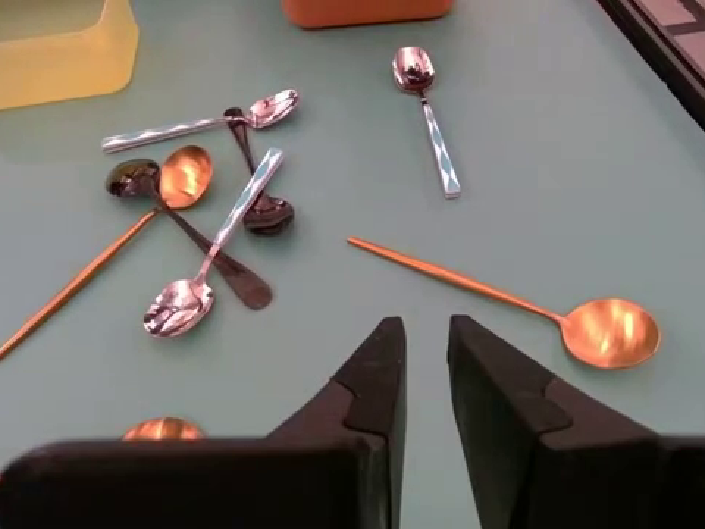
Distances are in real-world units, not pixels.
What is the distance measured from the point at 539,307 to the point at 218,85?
14.21 inches

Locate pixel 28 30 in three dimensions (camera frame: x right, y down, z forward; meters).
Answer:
(-0.353, -0.256, 0.526)

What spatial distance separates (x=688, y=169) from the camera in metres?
0.36

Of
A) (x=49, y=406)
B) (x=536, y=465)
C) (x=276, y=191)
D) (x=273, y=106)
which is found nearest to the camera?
(x=536, y=465)

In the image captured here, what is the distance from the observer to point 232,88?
0.46m

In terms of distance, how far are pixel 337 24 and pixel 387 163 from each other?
207 mm

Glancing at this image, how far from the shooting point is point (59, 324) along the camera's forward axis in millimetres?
332

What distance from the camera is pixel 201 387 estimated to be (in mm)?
296

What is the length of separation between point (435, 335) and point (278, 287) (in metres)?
0.11

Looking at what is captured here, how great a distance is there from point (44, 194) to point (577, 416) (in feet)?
1.49

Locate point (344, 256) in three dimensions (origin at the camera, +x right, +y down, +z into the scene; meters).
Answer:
(-0.005, -0.006, 0.342)

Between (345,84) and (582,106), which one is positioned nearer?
(582,106)

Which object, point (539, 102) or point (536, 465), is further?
point (539, 102)

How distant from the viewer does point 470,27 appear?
48.7 cm

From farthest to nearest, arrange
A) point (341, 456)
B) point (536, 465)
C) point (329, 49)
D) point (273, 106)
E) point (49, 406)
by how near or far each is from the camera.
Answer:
1. point (329, 49)
2. point (273, 106)
3. point (49, 406)
4. point (536, 465)
5. point (341, 456)

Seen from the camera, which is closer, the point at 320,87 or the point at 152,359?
the point at 152,359

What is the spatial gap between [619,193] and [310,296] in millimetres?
244

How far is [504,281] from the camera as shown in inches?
12.51

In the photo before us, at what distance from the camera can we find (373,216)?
0.36 meters

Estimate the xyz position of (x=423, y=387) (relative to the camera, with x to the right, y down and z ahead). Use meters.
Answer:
(0.043, 0.074, 0.283)

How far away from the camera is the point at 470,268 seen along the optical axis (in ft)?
1.07

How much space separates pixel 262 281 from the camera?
334mm

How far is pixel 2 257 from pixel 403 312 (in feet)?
1.01
